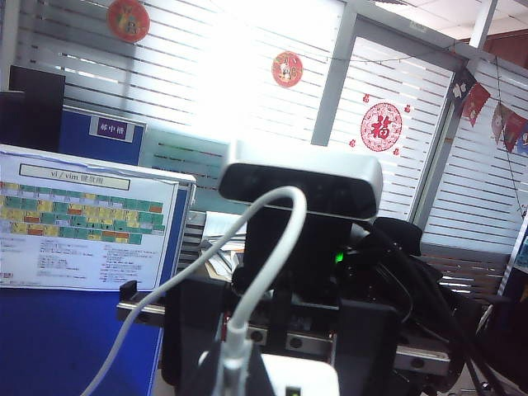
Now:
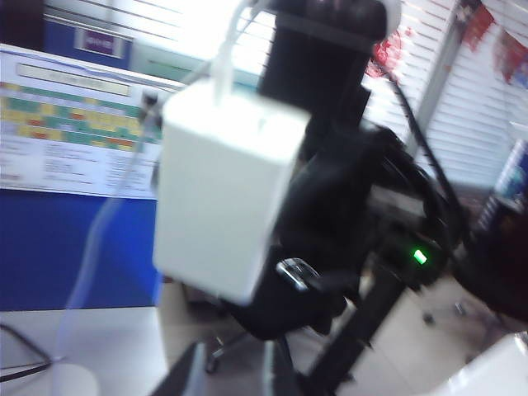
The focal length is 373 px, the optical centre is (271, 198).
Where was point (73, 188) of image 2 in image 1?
[67, 283]
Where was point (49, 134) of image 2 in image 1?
[46, 230]
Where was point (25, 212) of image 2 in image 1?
[17, 310]
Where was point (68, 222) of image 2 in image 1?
[60, 319]
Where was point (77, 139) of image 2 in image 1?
[73, 234]
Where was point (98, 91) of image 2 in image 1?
[98, 187]
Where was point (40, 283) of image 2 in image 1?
[27, 385]
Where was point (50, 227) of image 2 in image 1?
[41, 325]
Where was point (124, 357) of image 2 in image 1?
out of view
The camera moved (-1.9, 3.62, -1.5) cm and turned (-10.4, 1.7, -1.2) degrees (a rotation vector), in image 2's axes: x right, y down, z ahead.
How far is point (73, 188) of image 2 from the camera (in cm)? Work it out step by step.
Match in image 1: (67, 283)
Lens distortion: small
Without the rotation = (67, 283) rotated by (10.4, -1.7, 1.2) degrees = (56, 210)
Disparity in y = 210 − 188 = 22 px
Pixels from centre = 210 − 198 = 12 px
Depth = (focal length × move down − pixels from centre × move ahead) ÷ disparity = (373 × 3.62 − 12 × (-1.5)) ÷ 22 = (1350.26 − (-18)) ÷ 22 = 1368.26 ÷ 22 = 62.2 cm
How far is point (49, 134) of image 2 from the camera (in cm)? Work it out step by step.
Match in image 1: (46, 230)
Lens distortion: small
Without the rotation = (46, 230) rotated by (10.4, -1.7, 1.2) degrees = (30, 157)
Disparity in y = 157 − 134 = 23 px
Pixels from centre = 157 − 198 = -41 px
Depth = (focal length × move down − pixels from centre × move ahead) ÷ disparity = (373 × 3.62 − (-41) × (-1.5)) ÷ 23 = (1350.26 − 61.5) ÷ 23 = 1288.76 ÷ 23 = 56.0 cm
